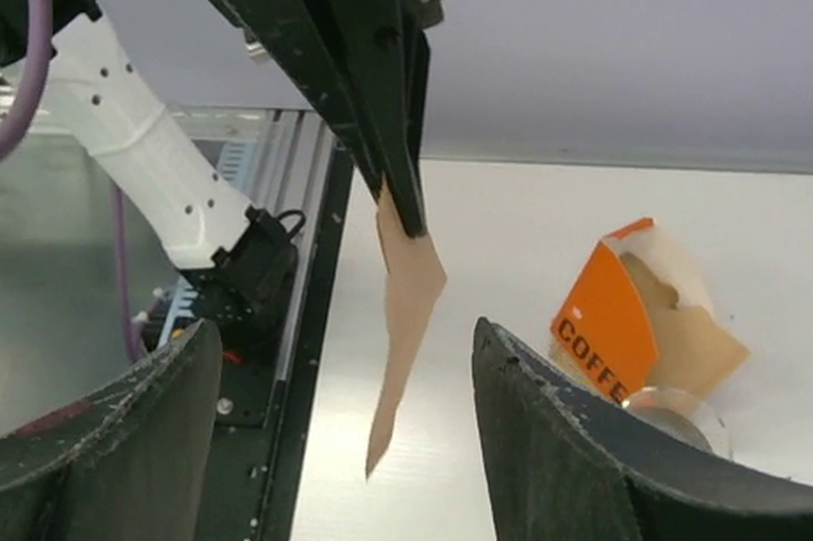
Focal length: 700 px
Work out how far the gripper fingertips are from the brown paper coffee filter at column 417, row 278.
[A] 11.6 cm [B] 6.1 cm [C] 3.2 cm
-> A
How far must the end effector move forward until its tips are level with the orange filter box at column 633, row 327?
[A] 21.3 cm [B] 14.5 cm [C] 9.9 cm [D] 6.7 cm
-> A
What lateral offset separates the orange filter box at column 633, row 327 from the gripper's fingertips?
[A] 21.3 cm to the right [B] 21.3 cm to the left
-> A
